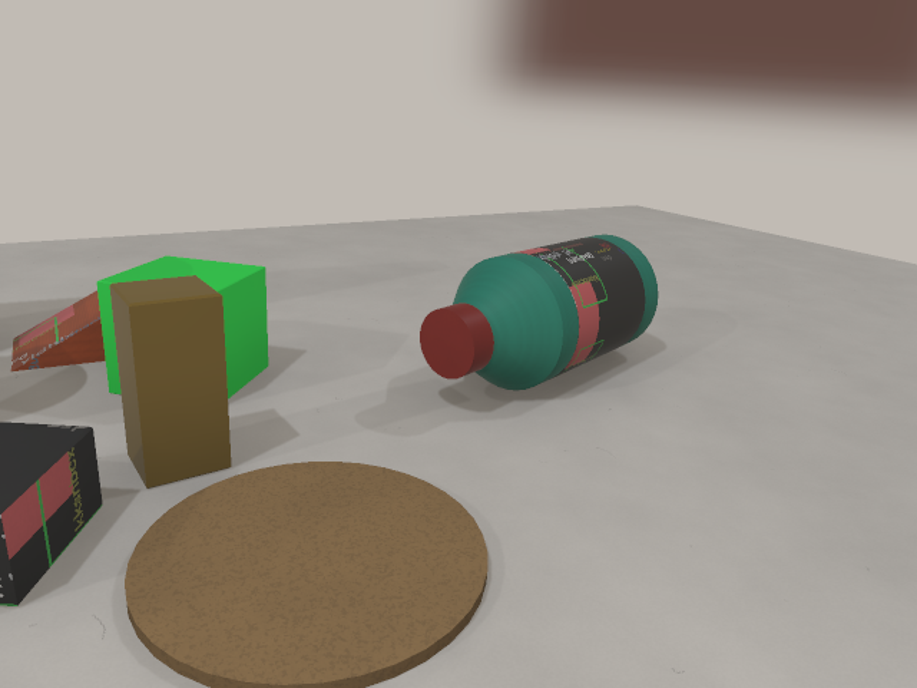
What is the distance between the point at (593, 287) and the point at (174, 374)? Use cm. 18.5
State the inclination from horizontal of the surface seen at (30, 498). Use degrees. 89
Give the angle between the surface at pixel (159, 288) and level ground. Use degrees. 0
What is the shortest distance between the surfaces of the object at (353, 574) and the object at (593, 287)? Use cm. 5.8
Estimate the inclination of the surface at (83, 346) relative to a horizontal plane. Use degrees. 90
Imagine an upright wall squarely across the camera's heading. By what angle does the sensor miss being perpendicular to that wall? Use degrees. 70
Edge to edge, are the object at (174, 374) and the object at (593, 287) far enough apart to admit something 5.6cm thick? Yes
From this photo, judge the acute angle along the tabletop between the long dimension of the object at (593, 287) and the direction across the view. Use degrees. 50
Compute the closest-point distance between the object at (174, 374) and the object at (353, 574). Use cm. 1.1
